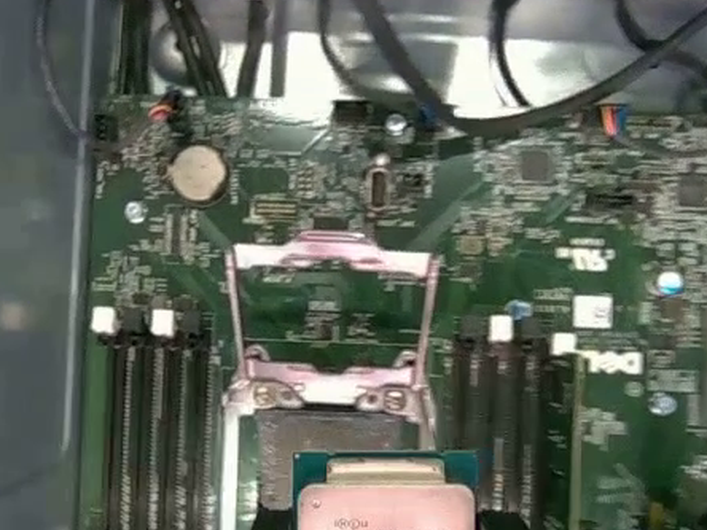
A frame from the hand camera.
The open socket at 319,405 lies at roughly 22 centimeters from the camera.
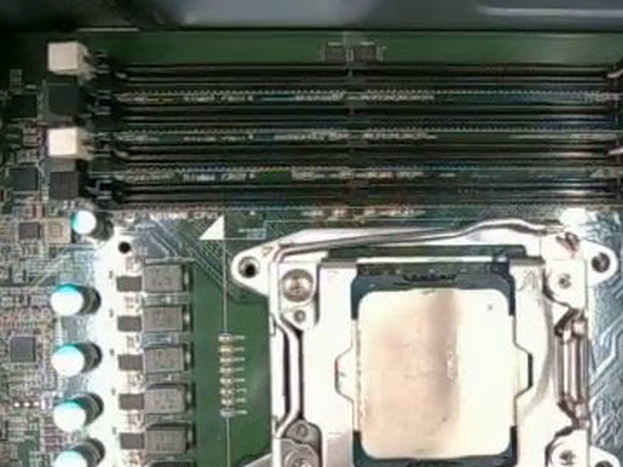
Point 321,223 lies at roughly 18 centimeters from the camera.
